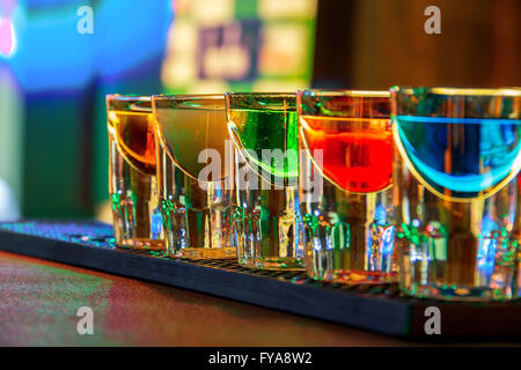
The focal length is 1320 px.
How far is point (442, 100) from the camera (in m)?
0.441
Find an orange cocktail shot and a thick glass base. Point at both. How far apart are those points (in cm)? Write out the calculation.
Orange cocktail shot: at (133, 172), depth ~ 60.6 cm
Thick glass base: at (457, 293), depth ~ 44.2 cm
Gap in the image plane ~ 13.1 cm
Depth gap = 60.6 - 44.2 = 16.4 cm
Total distance = sqrt(gap in the image plane**2 + depth gap**2) = sqrt(13.1**2 + 16.4**2) = 21.0 cm
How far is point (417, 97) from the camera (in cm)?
44.5
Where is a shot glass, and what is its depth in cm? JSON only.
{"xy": [347, 185], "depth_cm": 47.8}
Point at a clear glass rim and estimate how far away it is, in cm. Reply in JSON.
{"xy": [345, 93], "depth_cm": 47.7}
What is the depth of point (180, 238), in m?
0.556
